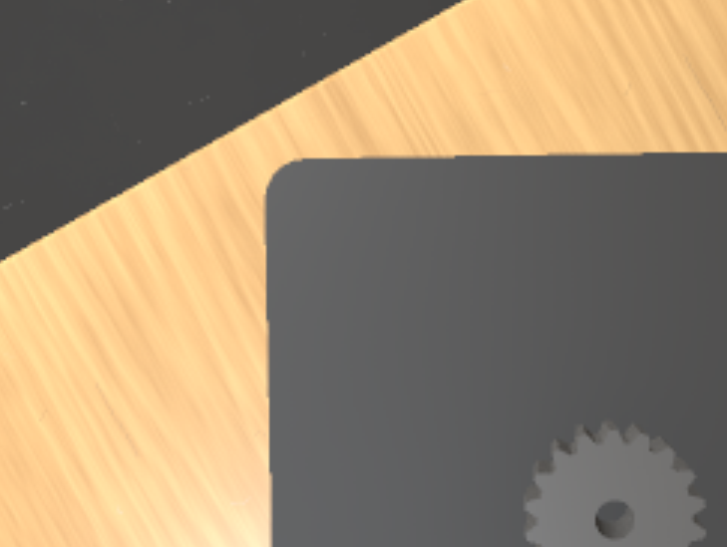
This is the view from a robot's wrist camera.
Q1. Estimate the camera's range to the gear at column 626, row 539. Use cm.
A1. The camera is 28.4 centimetres from the gear at column 626, row 539.

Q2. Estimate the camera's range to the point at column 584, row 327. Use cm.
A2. The camera is 31.0 centimetres from the point at column 584, row 327.

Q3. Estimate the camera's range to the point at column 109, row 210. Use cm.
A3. The camera is 33.3 centimetres from the point at column 109, row 210.

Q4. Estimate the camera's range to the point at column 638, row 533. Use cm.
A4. The camera is 28.3 centimetres from the point at column 638, row 533.

